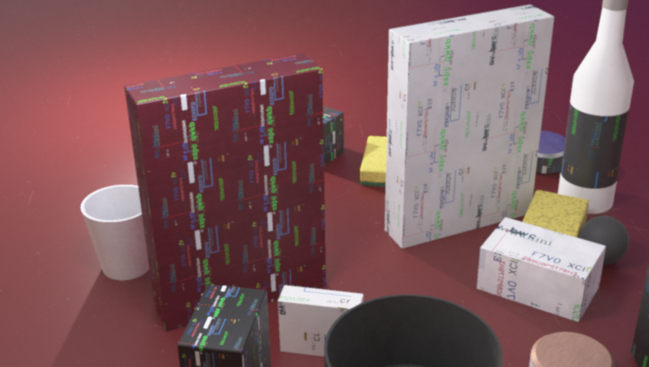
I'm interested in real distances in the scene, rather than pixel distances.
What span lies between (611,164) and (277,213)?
18.95 inches

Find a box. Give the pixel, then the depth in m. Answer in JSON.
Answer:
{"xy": [464, 121], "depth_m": 1.115}

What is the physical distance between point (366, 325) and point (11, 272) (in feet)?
1.599

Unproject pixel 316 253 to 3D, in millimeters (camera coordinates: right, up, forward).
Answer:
(-10, -84, 1071)

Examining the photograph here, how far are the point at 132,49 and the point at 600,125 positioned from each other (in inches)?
39.22

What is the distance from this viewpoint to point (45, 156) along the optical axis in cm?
140.9

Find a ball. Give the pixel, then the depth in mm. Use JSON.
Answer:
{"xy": [607, 237], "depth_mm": 1097}

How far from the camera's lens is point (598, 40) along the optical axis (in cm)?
114.9

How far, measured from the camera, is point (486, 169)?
1167 mm

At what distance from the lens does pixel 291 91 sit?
95.4 cm

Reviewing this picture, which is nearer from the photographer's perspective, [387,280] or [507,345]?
[507,345]

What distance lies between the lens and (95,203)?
1.122 metres

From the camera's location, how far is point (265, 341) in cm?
83.6

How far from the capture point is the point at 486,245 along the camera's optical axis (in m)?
1.065

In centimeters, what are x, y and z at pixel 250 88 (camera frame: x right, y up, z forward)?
(-7.7, 9.9, 93.2)

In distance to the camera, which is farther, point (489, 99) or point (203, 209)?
point (489, 99)

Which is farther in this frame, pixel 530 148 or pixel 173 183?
pixel 530 148

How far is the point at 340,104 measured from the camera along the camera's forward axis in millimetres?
1560

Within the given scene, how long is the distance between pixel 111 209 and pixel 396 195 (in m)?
0.365
